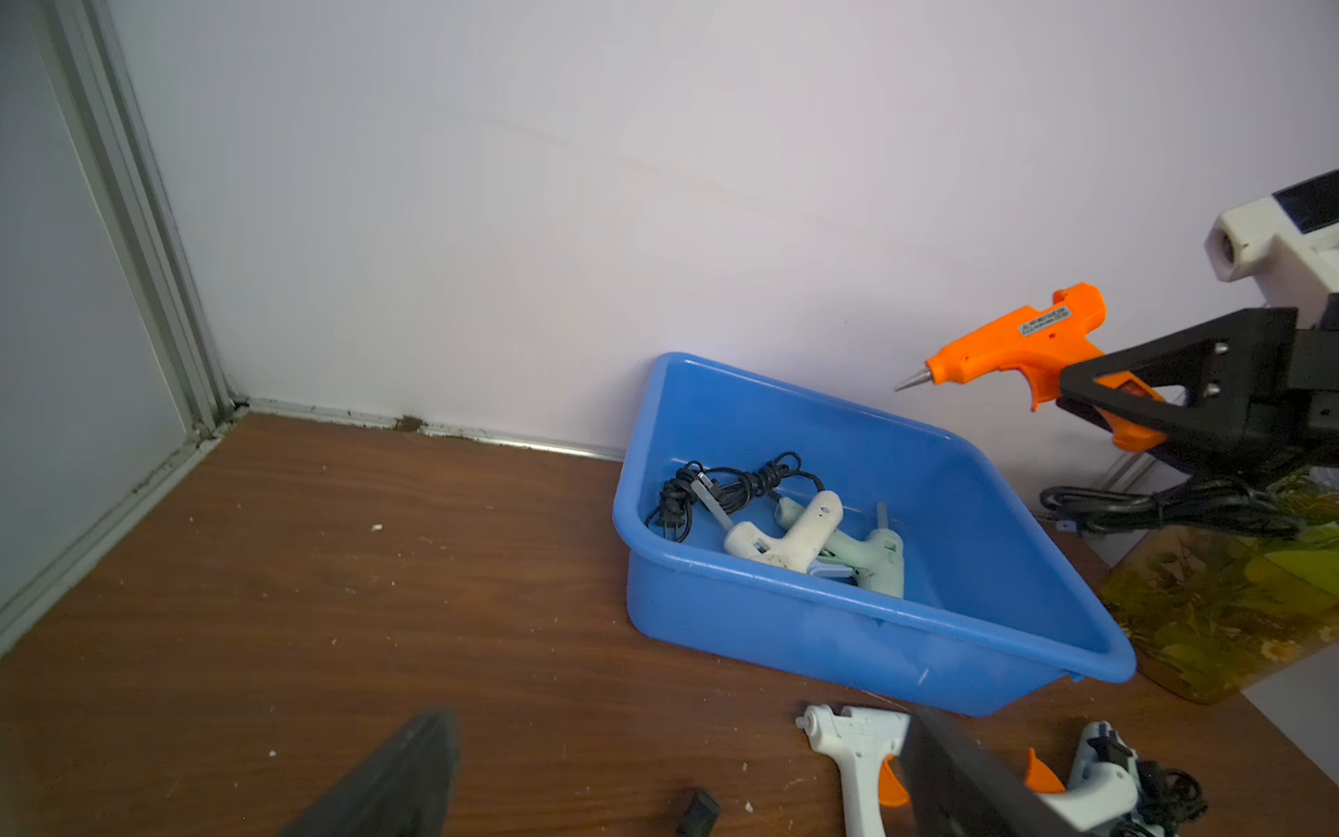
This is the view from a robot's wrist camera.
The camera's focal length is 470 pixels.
Confirm or deny: the storage box is wider than 0.7 m. Yes or no? -> No
The pale blue glue gun at (876, 553) — depth? Use metres. -> Approximately 0.481 m
Estimate the real-world distance between the big white glue gun at (862, 736) and the storage box at (727, 614). Use metres. -> Approximately 0.131 m
So how far away from us is the big white glue gun at (862, 736) in this picture? Use metres. -> Approximately 0.348 m
